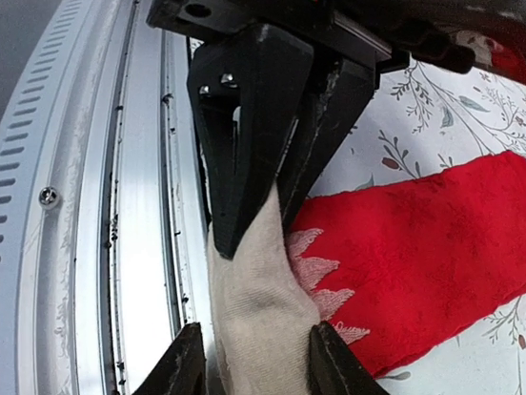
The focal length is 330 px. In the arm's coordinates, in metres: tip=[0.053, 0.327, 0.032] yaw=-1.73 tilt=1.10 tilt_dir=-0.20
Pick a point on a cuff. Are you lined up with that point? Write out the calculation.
Cuff: pixel (259, 314)
Spot straight below the gripper: (256, 335)
Error right in the image ≈ 0.001 m
Error up in the image ≈ 0.006 m
Image right, in the arm's axes = (cos(yaw), sin(yaw)) = (cos(-1.73), sin(-1.73)) = (-0.159, -0.987)
Image up, in the arm's axes = (-sin(yaw), cos(yaw)) = (0.987, -0.159)
Move = error right × image right + error up × image up = 0.001 × (-0.159, -0.987) + 0.006 × (0.987, -0.159) = (0.006, -0.002) m
Target = tip + move = (0.053, 0.327) + (0.006, -0.002) = (0.059, 0.325) m
Distance to move = √(0.006² + (-0.002)²) = 0.006 m
Lined up (within 0.02 m)? 0.006 < 0.02, so yes
